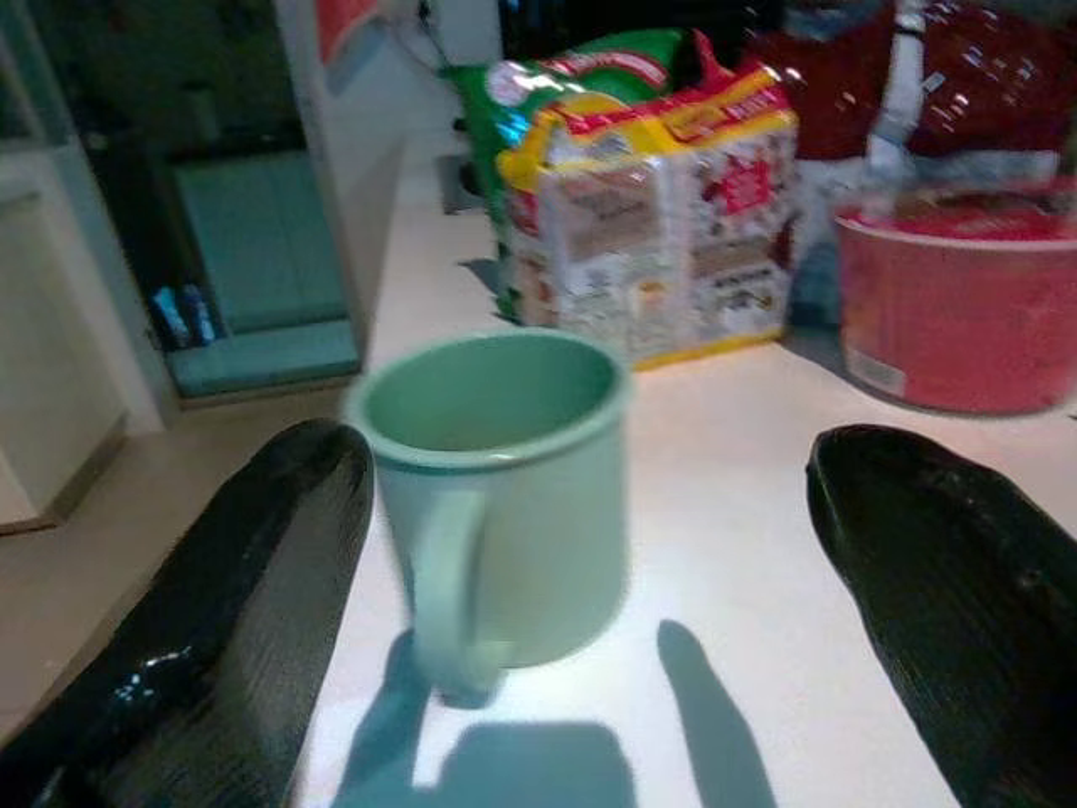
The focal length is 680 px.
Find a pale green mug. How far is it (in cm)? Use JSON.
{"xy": [497, 489], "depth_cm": 16.6}
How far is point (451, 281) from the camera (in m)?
0.535
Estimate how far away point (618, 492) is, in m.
0.194
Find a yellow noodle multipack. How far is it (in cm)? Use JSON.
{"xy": [657, 209], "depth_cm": 32.0}
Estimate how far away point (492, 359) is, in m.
0.224
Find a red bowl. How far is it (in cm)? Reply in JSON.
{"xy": [960, 303], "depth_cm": 26.8}
